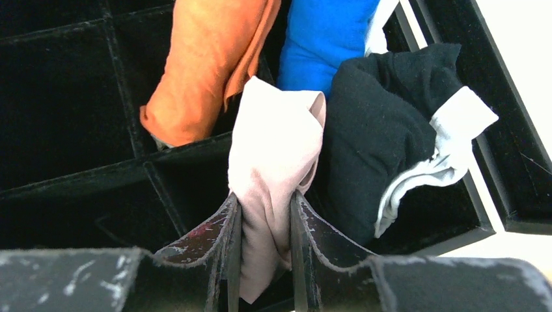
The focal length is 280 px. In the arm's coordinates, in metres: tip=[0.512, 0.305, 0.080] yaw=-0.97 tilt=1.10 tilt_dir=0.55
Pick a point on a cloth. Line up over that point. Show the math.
Cloth: pixel (278, 127)
Going straight down, the gripper lands at: (268, 196)
Offset right in the image ≈ 0.001 m
Offset up in the image ≈ 0.028 m
Image right, in the arm's axes = (cos(yaw), sin(yaw)) = (cos(-0.97), sin(-0.97)) = (0.565, -0.825)
Image up, in the arm's axes = (-sin(yaw), cos(yaw)) = (0.825, 0.565)
Move = offset right * image right + offset up * image up = 0.001 * (0.565, -0.825) + 0.028 * (0.825, 0.565) = (0.024, 0.015) m
New position = tip + move = (0.512, 0.305) + (0.024, 0.015) = (0.536, 0.320) m
Distance to move = sqrt(0.024^2 + 0.015^2) = 0.028 m
Lined up already (within 0.02 m)? 0.028 >= 0.02, so no
